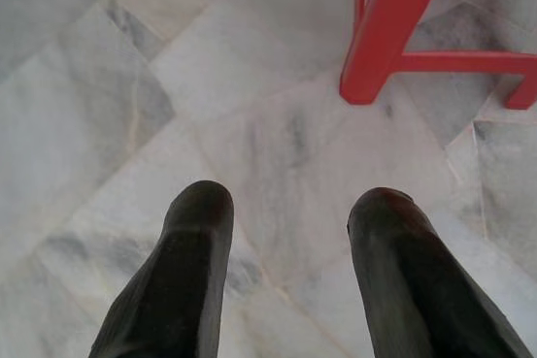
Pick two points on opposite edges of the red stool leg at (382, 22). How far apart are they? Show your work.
Physical size ≈ 7.1 cm
Opposite edges: (363, 13), (409, 36)
Apparent size = sqrt((409 - 363)^2 + (36 - 13)^2) = 51 px
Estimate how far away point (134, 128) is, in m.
0.74
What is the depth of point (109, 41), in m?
0.81
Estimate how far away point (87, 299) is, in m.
0.68
